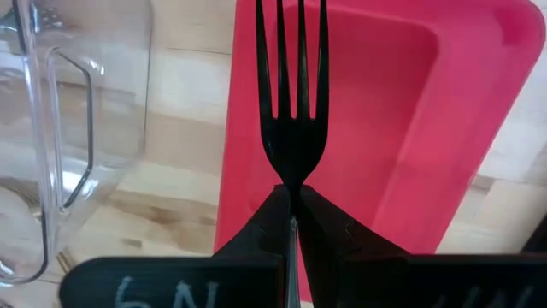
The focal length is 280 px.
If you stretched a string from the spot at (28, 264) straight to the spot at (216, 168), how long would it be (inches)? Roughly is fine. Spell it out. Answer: Ten inches.
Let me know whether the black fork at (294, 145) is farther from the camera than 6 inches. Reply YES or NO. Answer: NO.
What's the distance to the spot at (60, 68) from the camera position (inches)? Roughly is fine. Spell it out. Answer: Eight inches.
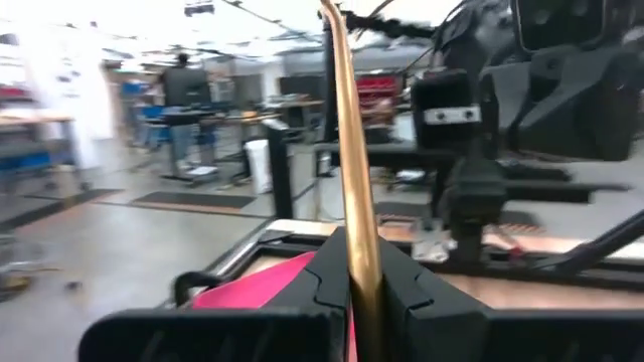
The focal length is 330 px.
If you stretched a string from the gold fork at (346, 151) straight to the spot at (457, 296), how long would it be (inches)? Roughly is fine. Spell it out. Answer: Two inches.
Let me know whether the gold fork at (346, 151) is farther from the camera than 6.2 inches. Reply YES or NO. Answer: NO.
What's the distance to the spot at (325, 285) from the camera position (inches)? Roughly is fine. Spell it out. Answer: Three inches.
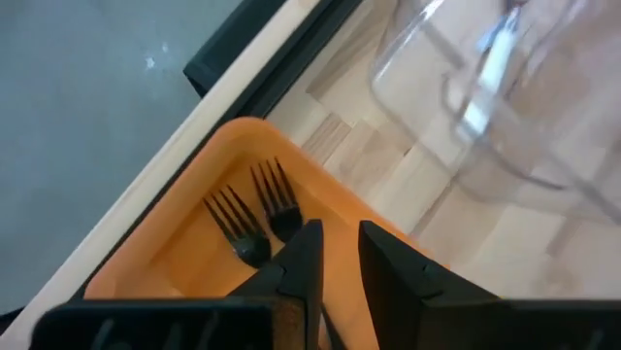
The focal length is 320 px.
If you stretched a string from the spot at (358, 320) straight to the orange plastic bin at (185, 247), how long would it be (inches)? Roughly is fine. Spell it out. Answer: Five inches.
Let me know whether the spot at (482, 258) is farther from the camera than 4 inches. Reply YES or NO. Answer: YES.
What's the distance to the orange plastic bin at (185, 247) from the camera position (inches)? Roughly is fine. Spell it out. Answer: Eight inches.
